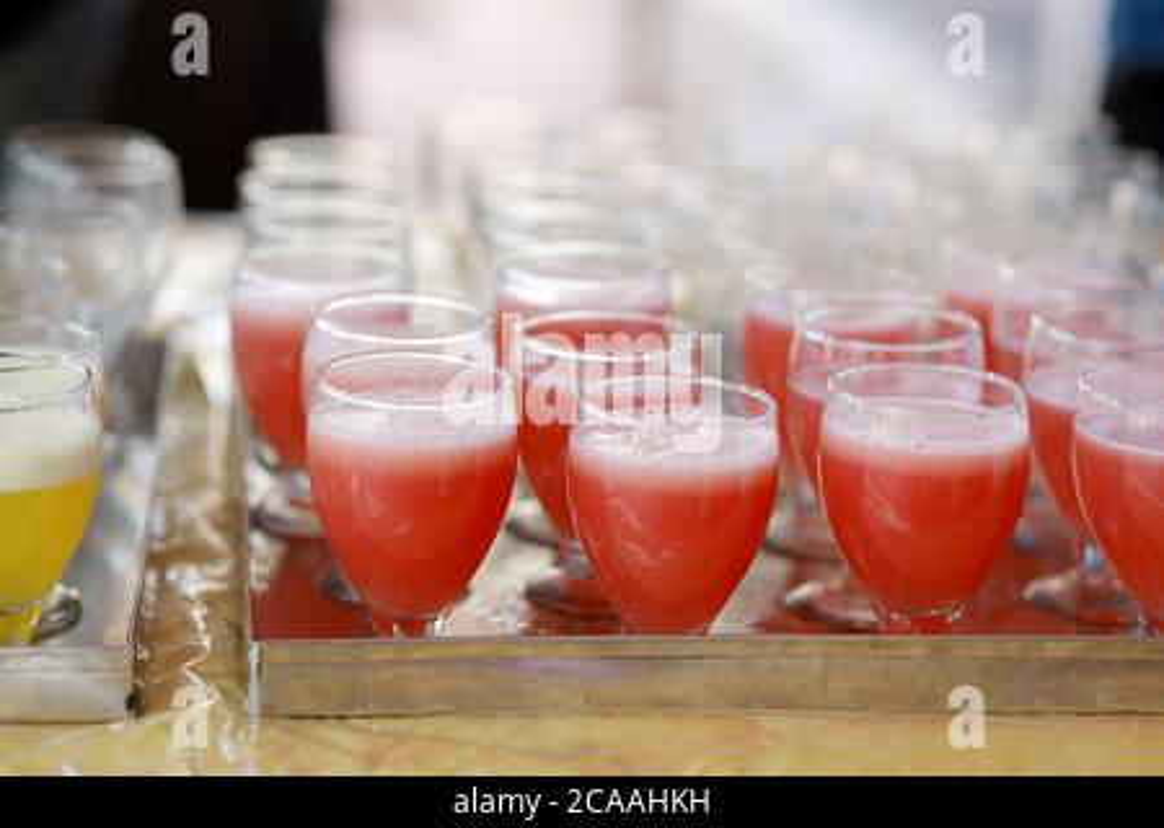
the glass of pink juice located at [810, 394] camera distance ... 106.6 centimeters
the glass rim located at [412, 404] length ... 6.8 centimeters
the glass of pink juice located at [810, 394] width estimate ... 7.2 centimeters
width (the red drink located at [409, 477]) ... 6.8 centimeters
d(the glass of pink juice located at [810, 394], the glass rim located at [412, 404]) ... 18.1 centimeters
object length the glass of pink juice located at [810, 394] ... 12.1 centimeters
